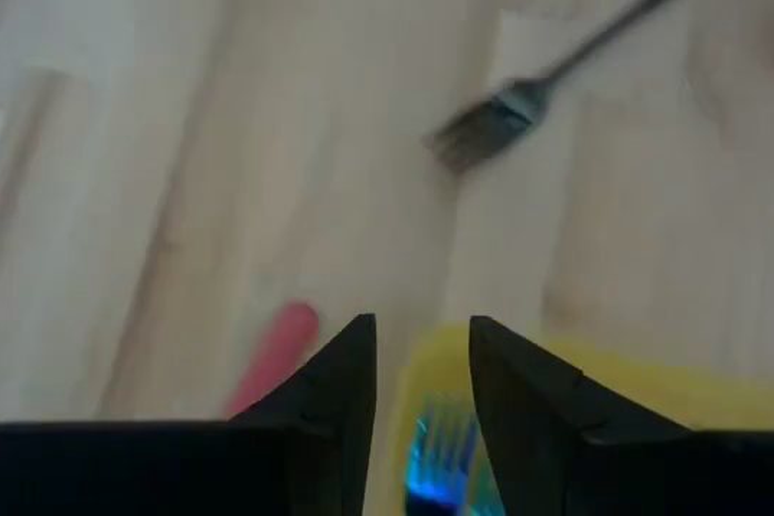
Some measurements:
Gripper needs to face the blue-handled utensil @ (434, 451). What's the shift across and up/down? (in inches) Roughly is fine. Right 0 in, then down 4 in
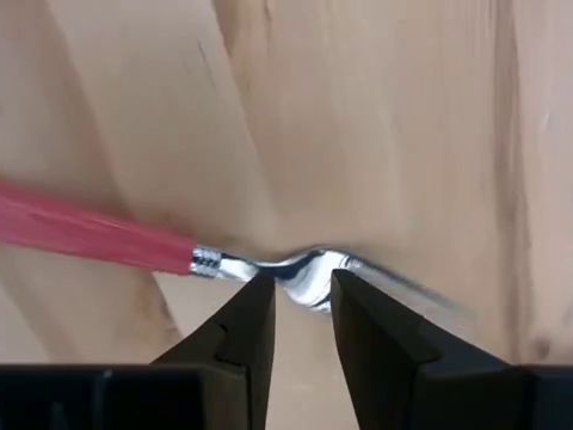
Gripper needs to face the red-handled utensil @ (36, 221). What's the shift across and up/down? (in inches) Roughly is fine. Left 3 in, then up 1 in
